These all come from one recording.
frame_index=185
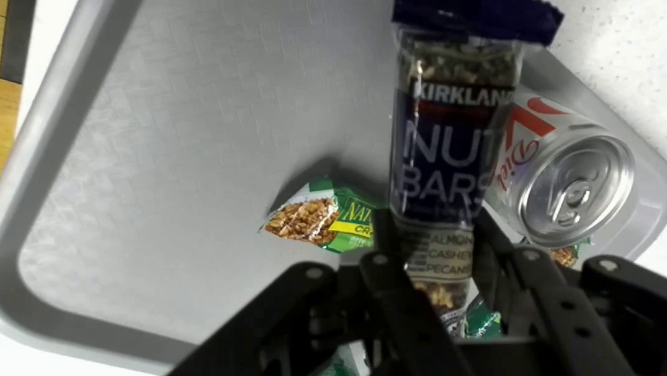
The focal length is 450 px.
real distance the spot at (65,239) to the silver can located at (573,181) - 26 cm
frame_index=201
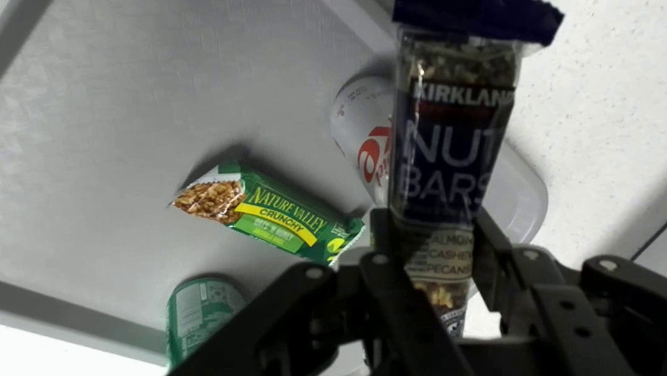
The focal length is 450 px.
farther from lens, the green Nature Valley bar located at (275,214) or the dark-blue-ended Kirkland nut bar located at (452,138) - The green Nature Valley bar
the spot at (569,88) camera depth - 36 cm
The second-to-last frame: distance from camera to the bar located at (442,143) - 13 cm
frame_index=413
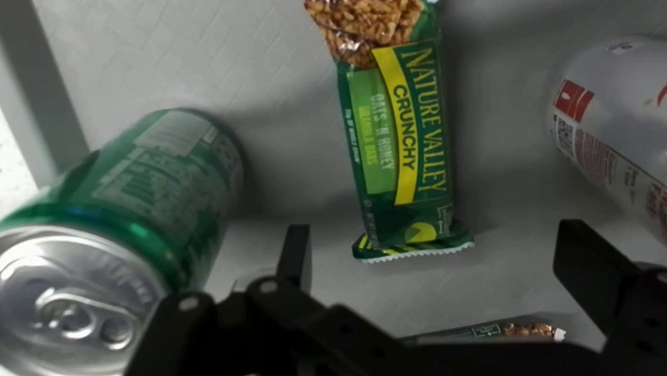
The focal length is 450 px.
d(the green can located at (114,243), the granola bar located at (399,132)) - 11 cm
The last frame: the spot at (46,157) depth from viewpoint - 20 cm
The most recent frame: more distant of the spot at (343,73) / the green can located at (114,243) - The spot at (343,73)
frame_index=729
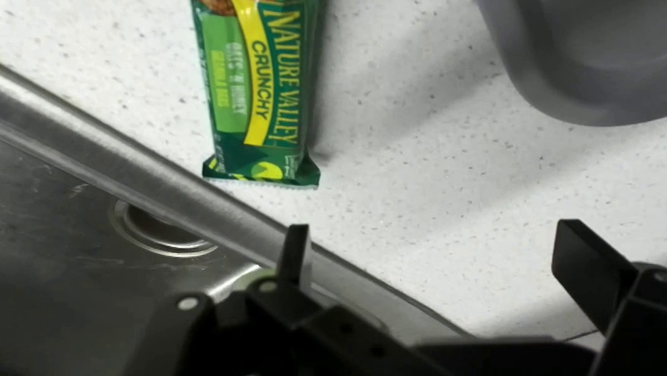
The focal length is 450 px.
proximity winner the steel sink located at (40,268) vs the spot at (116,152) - The spot at (116,152)
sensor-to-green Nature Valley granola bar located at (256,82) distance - 17 cm
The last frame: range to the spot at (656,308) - 9 cm
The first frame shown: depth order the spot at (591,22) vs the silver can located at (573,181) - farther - The spot at (591,22)
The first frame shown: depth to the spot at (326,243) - 27 cm
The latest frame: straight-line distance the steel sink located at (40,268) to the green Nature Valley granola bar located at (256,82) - 51 cm
